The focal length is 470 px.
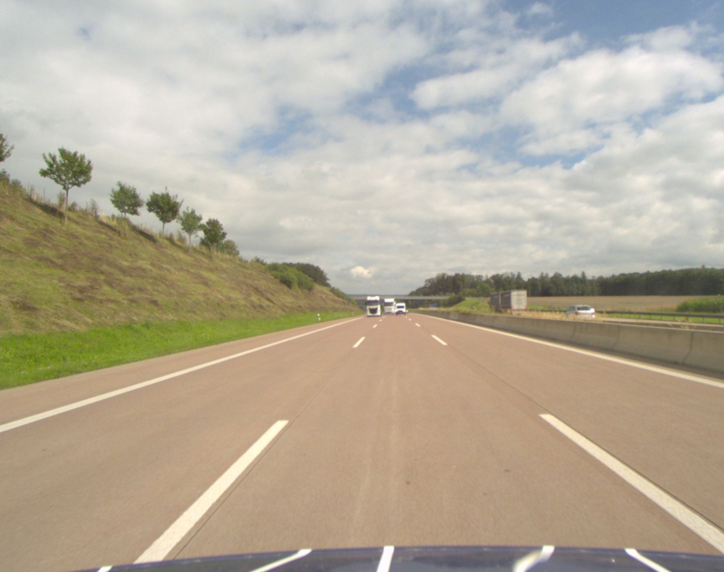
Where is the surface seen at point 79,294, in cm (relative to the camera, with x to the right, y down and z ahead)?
(-1407, 51, 2460)

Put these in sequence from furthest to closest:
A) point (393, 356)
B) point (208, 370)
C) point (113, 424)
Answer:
point (393, 356) > point (208, 370) > point (113, 424)

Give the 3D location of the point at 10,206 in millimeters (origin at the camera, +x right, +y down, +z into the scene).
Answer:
(-22743, -5064, 32555)

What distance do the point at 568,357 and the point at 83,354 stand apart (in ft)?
56.4

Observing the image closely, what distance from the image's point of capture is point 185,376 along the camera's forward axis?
40.0 feet

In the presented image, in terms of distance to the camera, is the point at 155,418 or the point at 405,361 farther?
the point at 405,361

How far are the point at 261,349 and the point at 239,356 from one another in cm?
240

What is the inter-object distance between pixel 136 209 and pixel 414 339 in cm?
3297

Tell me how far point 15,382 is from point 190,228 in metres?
49.4

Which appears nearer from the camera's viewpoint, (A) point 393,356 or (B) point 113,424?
(B) point 113,424

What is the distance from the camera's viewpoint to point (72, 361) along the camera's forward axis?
16.2m

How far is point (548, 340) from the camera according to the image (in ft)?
64.0

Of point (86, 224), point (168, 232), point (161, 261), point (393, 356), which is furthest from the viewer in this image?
point (168, 232)

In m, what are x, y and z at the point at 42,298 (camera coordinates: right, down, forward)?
(-13.97, 0.62, 21.73)

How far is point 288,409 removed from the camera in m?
7.86

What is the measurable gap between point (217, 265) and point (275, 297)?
875cm

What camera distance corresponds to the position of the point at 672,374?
387 inches

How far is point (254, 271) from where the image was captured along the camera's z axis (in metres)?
79.0

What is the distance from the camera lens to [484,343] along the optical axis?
18764mm

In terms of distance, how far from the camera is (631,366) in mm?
11116

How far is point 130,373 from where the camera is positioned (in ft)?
43.9

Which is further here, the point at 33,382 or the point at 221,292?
the point at 221,292

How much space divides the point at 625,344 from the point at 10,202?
37.5 meters
